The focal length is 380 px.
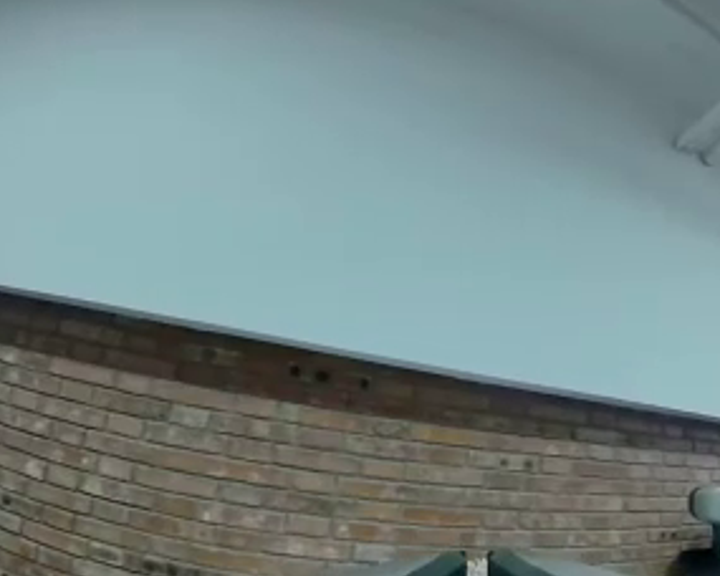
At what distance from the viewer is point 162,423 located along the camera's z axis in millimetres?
995

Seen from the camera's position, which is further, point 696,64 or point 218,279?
point 696,64

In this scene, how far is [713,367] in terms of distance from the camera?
100.3 cm

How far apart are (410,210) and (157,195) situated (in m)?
0.72

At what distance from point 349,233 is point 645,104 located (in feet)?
5.53

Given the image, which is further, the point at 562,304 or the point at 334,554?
the point at 562,304

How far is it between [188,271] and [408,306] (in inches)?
22.74

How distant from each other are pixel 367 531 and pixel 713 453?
1412mm

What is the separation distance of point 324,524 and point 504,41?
1.99m

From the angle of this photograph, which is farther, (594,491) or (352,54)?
(352,54)

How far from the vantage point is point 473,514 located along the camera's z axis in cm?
92.3

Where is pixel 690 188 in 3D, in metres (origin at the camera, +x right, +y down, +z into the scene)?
(1.470, -0.549, 1.358)

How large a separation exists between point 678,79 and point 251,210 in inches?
83.00

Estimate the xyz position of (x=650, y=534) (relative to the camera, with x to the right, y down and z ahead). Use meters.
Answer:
(0.977, 0.840, 0.881)

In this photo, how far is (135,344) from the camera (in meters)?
1.07

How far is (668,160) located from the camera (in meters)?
1.41

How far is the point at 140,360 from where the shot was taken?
1060 mm

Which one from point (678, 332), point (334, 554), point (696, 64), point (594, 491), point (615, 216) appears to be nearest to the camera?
point (334, 554)

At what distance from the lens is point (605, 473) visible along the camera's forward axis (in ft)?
3.19

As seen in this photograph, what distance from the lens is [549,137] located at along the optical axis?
1.33 m

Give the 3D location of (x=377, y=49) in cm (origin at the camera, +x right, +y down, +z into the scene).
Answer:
(2.9, -91.1, 141.2)

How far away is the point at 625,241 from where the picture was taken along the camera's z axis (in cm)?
117.8

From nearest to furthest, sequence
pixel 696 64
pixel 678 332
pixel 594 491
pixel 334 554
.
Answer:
1. pixel 334 554
2. pixel 594 491
3. pixel 678 332
4. pixel 696 64
